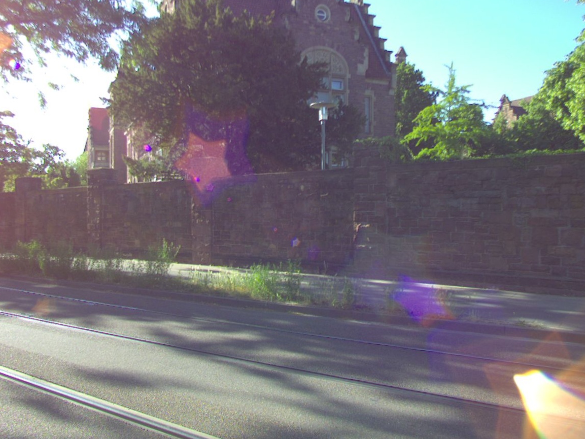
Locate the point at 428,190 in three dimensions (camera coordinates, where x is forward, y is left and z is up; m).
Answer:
(10.05, -2.61, 0.56)

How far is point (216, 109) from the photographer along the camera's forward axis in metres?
16.6

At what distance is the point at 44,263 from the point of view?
11.2 meters

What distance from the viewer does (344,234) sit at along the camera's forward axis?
36.2 ft

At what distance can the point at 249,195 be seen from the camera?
12.5 meters

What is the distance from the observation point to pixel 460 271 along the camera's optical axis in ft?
31.8

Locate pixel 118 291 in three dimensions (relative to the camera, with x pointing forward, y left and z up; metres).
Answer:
(9.78, 3.45, -1.38)

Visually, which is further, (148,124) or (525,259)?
(148,124)

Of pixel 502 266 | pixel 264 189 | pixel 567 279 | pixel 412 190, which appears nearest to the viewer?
pixel 567 279

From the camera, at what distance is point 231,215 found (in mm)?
12777

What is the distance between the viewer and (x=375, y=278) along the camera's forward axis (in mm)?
10568

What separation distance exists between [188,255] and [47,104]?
33.4 feet

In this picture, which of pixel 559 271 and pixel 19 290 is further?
pixel 19 290

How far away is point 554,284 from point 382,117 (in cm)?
3075

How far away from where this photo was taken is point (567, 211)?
8801 mm

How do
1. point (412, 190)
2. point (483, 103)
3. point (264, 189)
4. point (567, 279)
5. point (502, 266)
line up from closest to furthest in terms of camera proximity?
point (567, 279) < point (502, 266) < point (412, 190) < point (264, 189) < point (483, 103)

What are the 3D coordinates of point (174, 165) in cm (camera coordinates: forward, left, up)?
(2046, 488, 215)

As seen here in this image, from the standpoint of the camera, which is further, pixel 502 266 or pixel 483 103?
pixel 483 103

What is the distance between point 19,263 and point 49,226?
5517 mm

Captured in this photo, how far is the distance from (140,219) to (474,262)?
9373 millimetres

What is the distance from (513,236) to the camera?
9.26 meters

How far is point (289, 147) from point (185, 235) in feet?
22.1

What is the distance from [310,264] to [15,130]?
4100 centimetres
